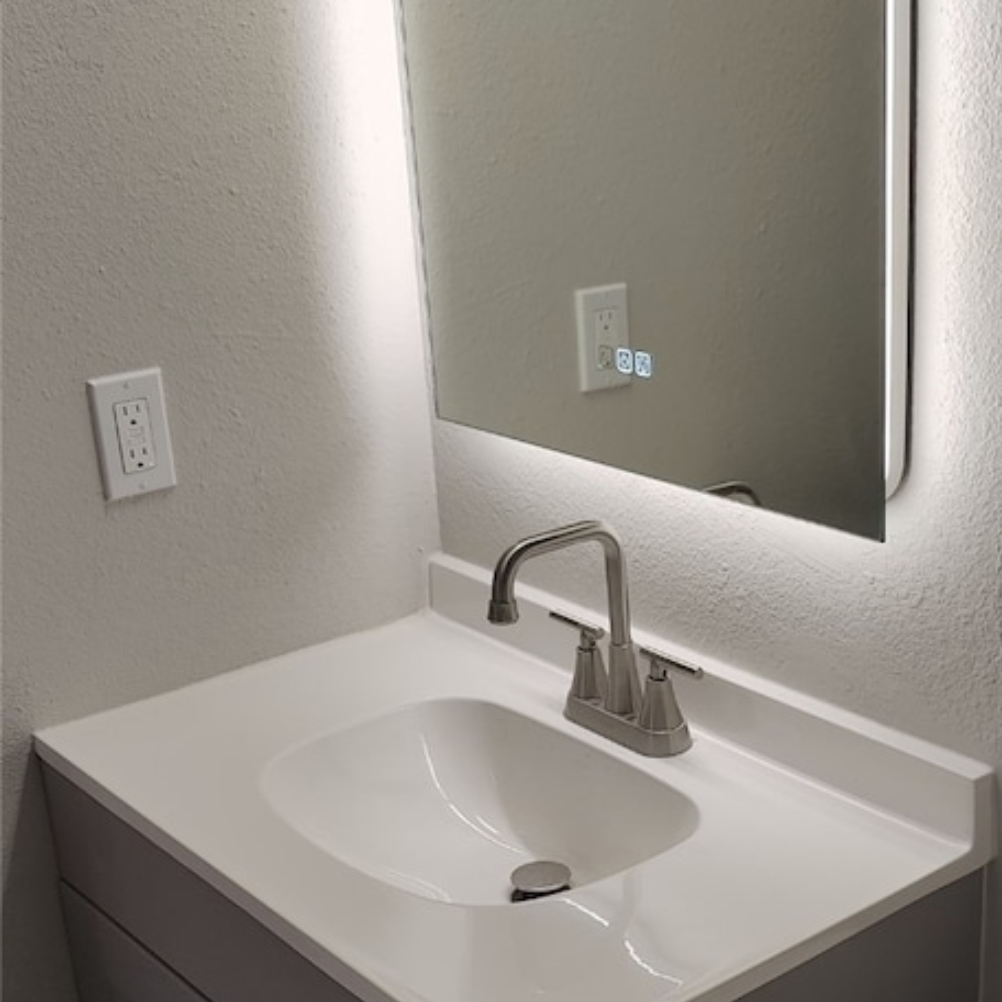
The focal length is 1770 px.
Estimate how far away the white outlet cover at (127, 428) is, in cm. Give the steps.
Edge pixels: (121, 373), (141, 498)
Actual span ≈ 12.1 cm
Span in pixels = √((141 − 121)² + (498 − 373)²) = 127 px
Distance from the camera = focal length × actual span ÷ span in pixels = 1770 × 12.1 ÷ 127 = 168.6 cm
